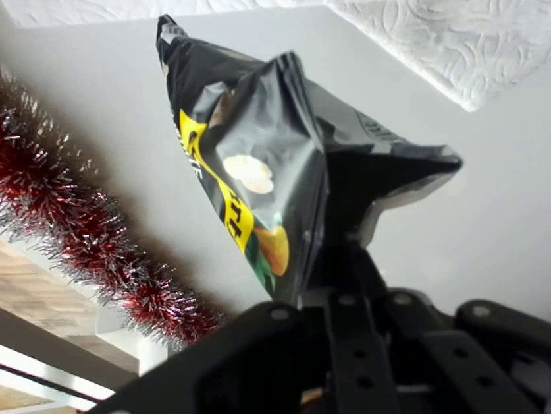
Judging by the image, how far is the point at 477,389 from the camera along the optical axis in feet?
0.284

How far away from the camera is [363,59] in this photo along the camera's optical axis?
340mm

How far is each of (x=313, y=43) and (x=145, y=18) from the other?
0.356 ft

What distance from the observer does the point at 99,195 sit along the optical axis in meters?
0.434

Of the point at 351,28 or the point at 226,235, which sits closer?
the point at 351,28

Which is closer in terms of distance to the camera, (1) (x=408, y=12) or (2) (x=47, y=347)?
(1) (x=408, y=12)

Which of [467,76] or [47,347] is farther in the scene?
[47,347]

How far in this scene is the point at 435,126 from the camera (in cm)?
40.7

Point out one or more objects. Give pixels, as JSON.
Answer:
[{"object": "black packet", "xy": [259, 159]}]

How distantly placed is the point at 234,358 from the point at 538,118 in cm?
40.2

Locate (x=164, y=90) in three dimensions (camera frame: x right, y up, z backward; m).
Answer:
(-0.080, 0.083, -0.348)

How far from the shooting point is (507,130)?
422 millimetres

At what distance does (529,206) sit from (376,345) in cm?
50.0

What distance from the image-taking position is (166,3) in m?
0.288

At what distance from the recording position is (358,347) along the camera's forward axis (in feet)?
0.327

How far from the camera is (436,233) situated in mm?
565

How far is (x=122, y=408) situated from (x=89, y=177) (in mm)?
363

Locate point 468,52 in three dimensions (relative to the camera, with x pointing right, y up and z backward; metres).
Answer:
(0.134, 0.107, -0.344)
